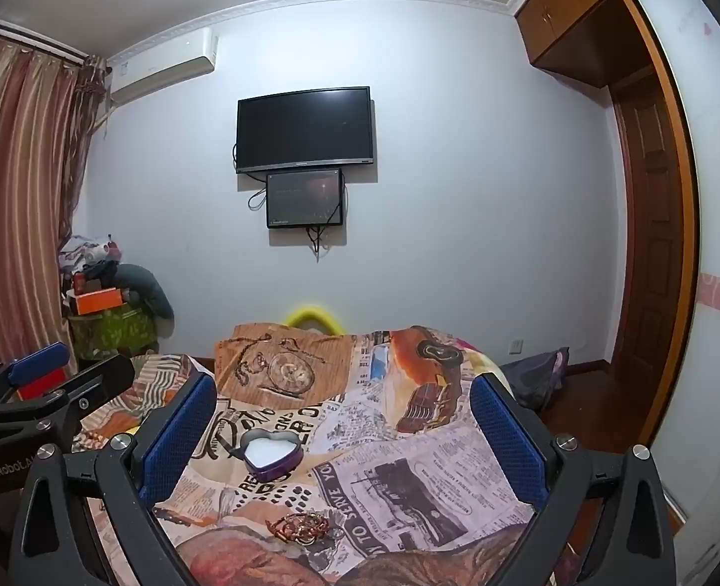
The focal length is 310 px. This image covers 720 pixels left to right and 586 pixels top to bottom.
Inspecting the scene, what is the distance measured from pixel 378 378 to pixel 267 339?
341mm

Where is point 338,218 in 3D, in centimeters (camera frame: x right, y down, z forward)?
(-10.3, -36.6, 149.3)

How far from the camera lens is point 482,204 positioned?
153.2 cm

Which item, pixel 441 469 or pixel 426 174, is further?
pixel 426 174

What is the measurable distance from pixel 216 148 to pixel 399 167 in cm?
103.5

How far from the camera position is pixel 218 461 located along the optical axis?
419 mm

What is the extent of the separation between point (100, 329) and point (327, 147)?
1563 millimetres

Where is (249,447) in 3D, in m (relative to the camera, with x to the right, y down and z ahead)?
(-0.178, 0.256, 0.441)

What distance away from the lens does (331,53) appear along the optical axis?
1.37m

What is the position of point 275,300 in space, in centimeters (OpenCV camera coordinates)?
(-46.4, 4.0, 165.4)

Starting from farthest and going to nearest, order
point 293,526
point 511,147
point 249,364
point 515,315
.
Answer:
1. point 515,315
2. point 511,147
3. point 249,364
4. point 293,526

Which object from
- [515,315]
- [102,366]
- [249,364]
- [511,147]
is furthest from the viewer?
[515,315]

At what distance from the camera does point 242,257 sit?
5.281 feet

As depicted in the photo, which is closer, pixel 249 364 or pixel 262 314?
pixel 249 364

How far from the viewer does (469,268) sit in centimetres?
160.2

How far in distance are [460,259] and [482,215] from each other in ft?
0.91

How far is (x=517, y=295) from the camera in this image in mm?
1628

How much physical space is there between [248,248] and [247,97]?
2.952 ft

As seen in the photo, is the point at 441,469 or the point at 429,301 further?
the point at 429,301

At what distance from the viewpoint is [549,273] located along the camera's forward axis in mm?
1597

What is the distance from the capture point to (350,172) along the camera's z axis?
1.52m

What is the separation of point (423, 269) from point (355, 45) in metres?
1.36

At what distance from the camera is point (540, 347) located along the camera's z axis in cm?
169.2
